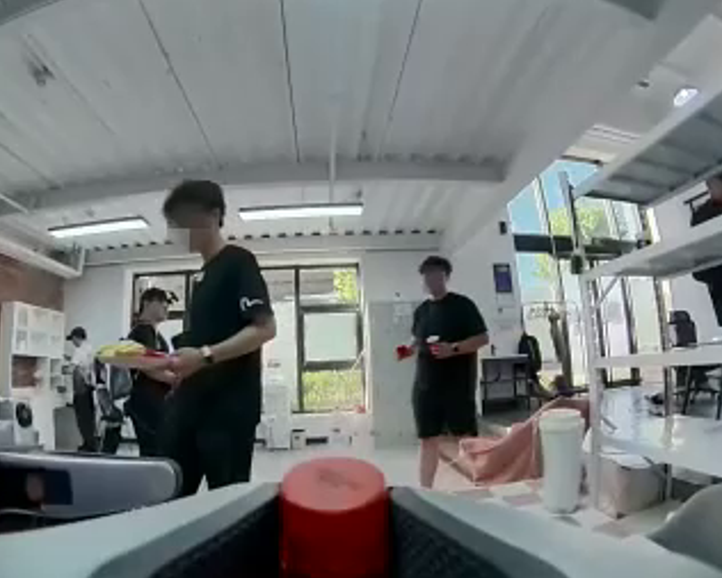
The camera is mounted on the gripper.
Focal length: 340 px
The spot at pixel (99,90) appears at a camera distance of 70.9 inches.
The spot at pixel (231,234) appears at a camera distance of 176.7 inches.
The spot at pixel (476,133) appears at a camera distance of 108.6 inches.
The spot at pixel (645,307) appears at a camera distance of 205.0 inches.
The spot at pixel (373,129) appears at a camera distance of 105.1 inches.
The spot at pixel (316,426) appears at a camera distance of 164.2 inches.
